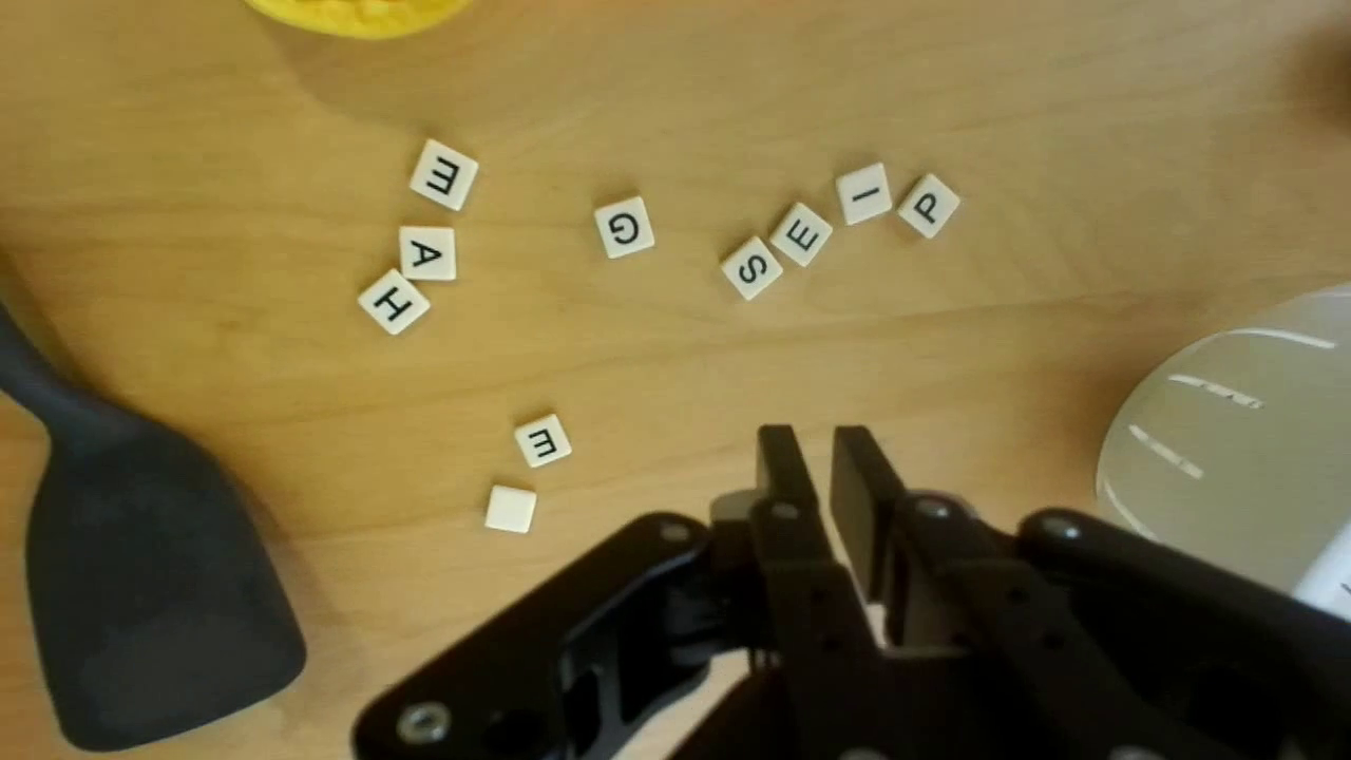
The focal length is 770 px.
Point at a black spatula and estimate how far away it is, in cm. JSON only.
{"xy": [159, 581], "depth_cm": 28.8}
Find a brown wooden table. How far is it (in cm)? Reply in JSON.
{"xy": [676, 355], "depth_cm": 31.5}
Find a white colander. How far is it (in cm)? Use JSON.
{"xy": [1234, 463], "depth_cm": 24.3}
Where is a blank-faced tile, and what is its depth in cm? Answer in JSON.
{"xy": [511, 510], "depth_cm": 32.6}
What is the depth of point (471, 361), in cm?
30.3
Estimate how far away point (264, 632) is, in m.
0.290
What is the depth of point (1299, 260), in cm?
33.8
